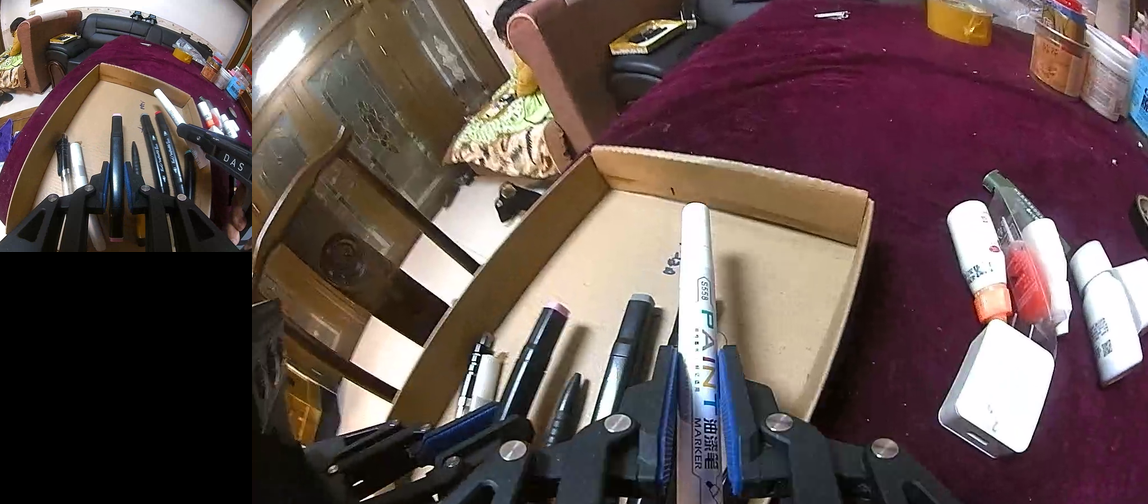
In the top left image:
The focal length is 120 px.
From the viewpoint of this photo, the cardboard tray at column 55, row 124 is 4.9 inches away.
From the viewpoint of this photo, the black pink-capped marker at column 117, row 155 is 4.8 inches away.
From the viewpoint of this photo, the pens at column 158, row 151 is 5.7 inches away.
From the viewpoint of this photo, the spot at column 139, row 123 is 7.3 inches away.
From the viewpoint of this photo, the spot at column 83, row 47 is 42.1 inches away.
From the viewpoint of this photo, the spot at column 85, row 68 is 9.7 inches away.
